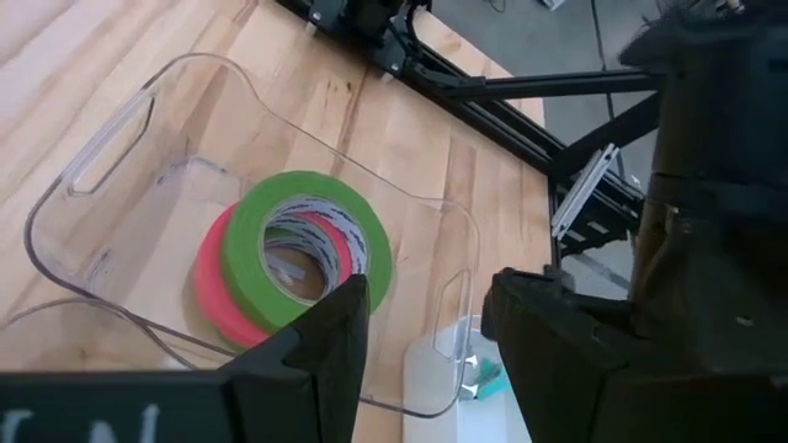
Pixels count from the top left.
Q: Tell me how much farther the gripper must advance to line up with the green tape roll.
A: 0.182m.
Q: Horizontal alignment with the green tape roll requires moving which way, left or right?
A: Left.
